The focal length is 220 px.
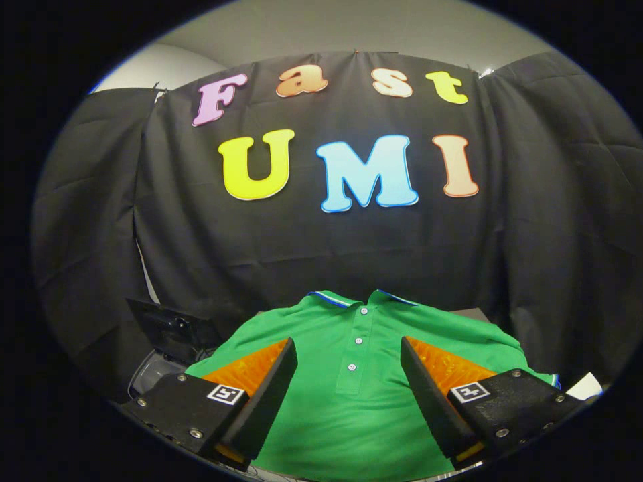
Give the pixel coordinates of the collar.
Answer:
(347,301)

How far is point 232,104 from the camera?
750 mm

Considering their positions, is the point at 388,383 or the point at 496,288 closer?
the point at 388,383

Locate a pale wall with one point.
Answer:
[347,27]

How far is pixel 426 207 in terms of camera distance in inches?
28.28

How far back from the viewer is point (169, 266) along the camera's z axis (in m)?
0.80

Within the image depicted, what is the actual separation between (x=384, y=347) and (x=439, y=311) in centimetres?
8.6

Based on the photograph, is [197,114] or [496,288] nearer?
[496,288]

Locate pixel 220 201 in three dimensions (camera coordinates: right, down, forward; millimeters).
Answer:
(-413, -183, 815)

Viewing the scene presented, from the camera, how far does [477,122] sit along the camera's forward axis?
607 mm

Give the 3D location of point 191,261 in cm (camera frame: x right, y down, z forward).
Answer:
(-56.1, 9.1, 81.7)

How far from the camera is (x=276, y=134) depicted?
30.64 inches

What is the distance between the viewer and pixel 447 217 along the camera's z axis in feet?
2.32

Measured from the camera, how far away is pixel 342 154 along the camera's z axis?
0.75 meters

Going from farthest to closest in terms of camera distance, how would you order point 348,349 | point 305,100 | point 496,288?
point 305,100 > point 496,288 > point 348,349

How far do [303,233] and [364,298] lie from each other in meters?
0.37

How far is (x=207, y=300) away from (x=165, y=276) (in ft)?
0.79

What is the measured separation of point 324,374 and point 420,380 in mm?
132

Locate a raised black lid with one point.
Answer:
(173, 329)

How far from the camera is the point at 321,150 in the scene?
0.77 m
